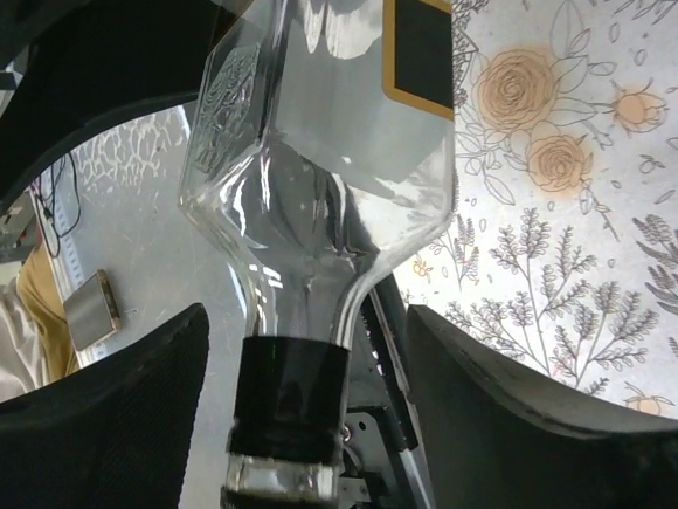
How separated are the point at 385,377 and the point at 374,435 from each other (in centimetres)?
4.2

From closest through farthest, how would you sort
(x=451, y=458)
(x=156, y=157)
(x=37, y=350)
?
(x=451, y=458) < (x=156, y=157) < (x=37, y=350)

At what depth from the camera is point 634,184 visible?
0.227 meters

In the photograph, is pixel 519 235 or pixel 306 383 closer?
pixel 306 383

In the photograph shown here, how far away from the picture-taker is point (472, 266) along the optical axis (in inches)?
11.23

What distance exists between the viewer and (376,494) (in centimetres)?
35.3

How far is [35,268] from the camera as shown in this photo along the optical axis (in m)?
0.976

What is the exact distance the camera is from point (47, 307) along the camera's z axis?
1.014 metres

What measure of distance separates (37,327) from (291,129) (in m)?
1.103

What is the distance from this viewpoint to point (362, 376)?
35.3 cm

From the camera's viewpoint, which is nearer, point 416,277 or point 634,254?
point 634,254

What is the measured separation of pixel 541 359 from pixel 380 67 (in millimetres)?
199

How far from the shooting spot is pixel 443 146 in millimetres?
135

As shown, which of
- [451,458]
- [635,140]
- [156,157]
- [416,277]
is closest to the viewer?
[451,458]

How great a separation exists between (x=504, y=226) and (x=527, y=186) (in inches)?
0.94

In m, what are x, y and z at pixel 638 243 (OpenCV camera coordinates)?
(0.132, -0.005, 0.230)

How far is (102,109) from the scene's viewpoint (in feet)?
0.500

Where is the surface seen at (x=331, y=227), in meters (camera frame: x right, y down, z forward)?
(-0.002, -0.007, 0.123)

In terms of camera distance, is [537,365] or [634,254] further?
[537,365]

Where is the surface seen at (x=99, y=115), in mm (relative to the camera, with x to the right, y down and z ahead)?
(-74, -43, 152)

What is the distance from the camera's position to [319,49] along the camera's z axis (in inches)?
4.77

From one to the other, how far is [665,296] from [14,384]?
3.623 feet

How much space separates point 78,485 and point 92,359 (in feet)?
2.324
